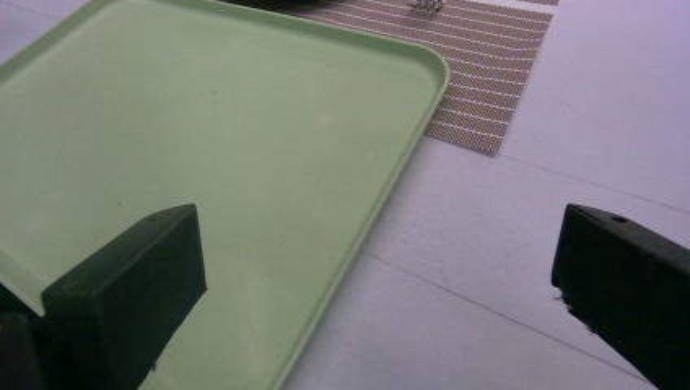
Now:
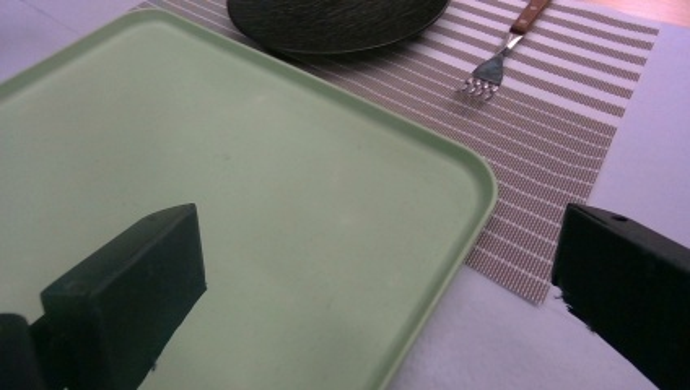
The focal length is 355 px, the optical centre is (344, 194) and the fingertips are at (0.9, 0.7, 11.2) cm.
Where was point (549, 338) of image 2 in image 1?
[505, 178]
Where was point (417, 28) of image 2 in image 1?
out of view
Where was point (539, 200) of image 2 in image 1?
[489, 79]
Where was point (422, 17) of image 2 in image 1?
out of view
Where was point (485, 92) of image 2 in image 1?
[435, 4]
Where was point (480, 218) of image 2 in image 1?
[434, 100]
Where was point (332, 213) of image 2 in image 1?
[312, 119]
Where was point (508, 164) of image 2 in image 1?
[460, 58]
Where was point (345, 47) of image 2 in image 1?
out of view
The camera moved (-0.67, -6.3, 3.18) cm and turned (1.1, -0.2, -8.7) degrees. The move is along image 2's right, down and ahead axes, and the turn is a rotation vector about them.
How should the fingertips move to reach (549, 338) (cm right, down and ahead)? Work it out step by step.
In image 1: (505, 178)
Lens distortion: small
Corrected for the turn = (505, 178) rotated by (-1.1, 0.2, 8.7) degrees = (507, 209)
Disparity in y = 209 − 338 = -129 px
Pixels from centre = 209 − 194 = 15 px
Depth = (focal length × move down − pixels from centre × move ahead) / disparity = (355 × (-6.3) − 15 × 3.18) / (-129) = (-2236.5 − 47.7) / (-129) = -2284.2 / (-129) = 17.7 cm
Right of the camera = (x − centre x) × depth / focal length = (549 − 344) × 17.7 / 355 = 10.2 cm
Down from the camera = (y − centre y) × depth / focal length = (338 − 194) × 17.7 / 355 = 7.2 cm
Offset = (right, down, depth) − fingertips = (10.2, 7.2, 17.7) − (0.9, 0.7, 11.2) = (9.3, 6.5, 6.5) cm
Between the fingers? no
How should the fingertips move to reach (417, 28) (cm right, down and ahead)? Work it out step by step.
In image 1: out of view, so can't triangulate
Depth ≈ 28.4 cm
Right of the camera = (x − centre x) × depth / focal length = (417 − 344) × 28.4 / 355 = 5.8 cm
Down from the camera = (y − centre y) × depth / focal length = (28 − 194) × 28.4 / 355 = -13.3 cm
Offset = (right, down, depth) − fingertips = (5.8, -13.3, 28.4) − (0.9, 0.7, 11.2) = (4.9, -14.0, 17.2) cm
Between the fingers? no
